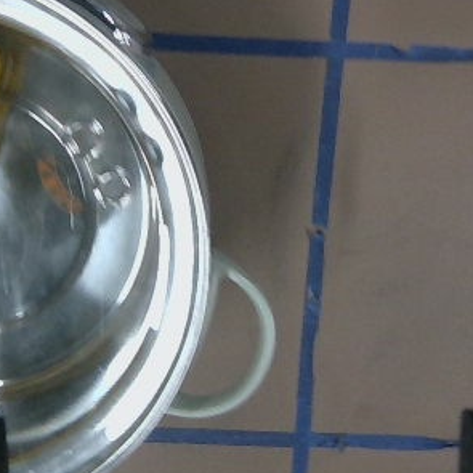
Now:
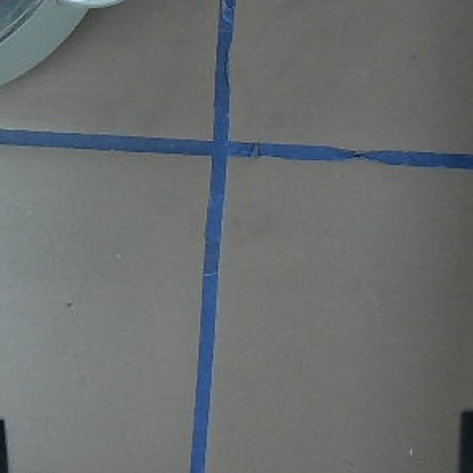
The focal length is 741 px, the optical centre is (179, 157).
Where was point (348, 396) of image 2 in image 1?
out of view
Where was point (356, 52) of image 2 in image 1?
[452, 340]
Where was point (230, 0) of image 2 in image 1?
[316, 289]
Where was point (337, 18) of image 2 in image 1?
[432, 306]
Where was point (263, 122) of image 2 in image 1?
[350, 413]
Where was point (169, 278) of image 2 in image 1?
out of view
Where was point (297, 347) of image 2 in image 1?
out of view
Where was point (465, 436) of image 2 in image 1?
on the gripper
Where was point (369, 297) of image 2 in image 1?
out of view
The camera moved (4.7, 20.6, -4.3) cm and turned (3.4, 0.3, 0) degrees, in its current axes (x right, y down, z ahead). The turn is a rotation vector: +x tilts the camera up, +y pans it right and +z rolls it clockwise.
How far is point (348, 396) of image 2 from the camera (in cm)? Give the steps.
In image 1: out of view, so can't triangulate
Depth ≈ 50.2 cm
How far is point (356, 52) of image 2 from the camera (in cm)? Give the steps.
In image 1: (452, 340)
Lens distortion: small
Corrected for the turn = (452, 340) rotated by (-3.4, -0.3, 0) degrees = (452, 387)
Shift in y = 387 - 52 = 335 px
Pixels from centre = 387 - 157 = 230 px
Depth = (focal length × move down - pixels from centre × move ahead) / shift = (741 × 20.6 - 230 × (-4.3)) / 335 = (15264.6 - (-989)) / 335 = 16253.6 / 335 = 48.5 cm
